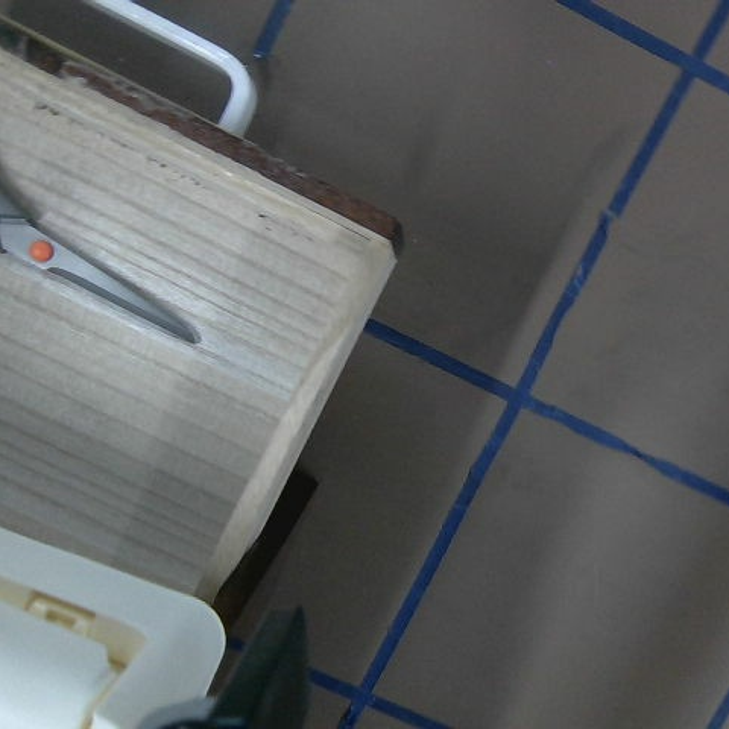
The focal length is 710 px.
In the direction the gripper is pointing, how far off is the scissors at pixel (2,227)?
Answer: 0.181 metres
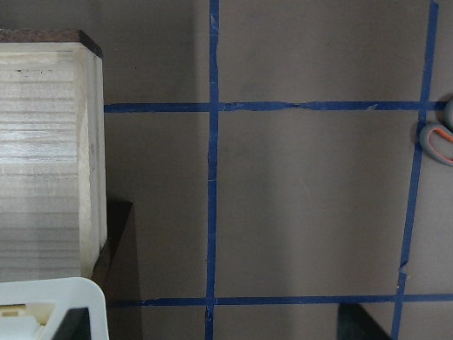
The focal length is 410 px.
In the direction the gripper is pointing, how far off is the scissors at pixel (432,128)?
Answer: 0.305 metres
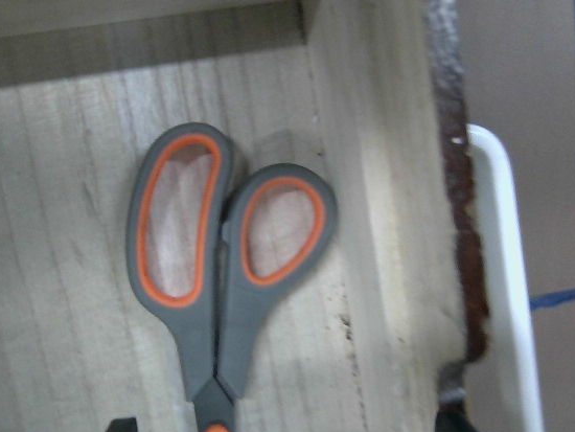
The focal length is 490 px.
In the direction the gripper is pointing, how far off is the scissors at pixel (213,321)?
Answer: 0.031 metres
